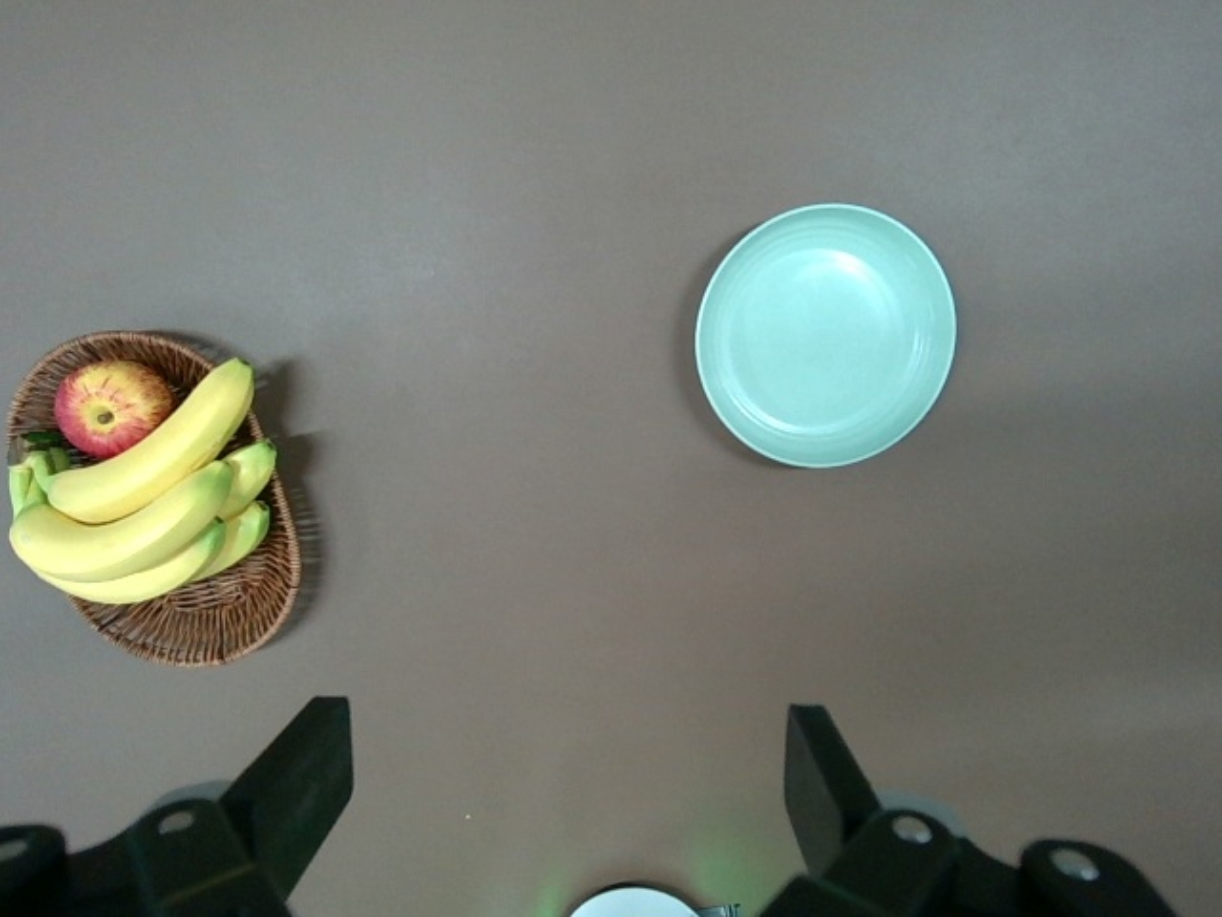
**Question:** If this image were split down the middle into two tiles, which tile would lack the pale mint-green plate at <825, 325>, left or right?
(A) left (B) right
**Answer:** A

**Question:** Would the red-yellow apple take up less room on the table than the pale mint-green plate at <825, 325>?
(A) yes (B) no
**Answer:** A

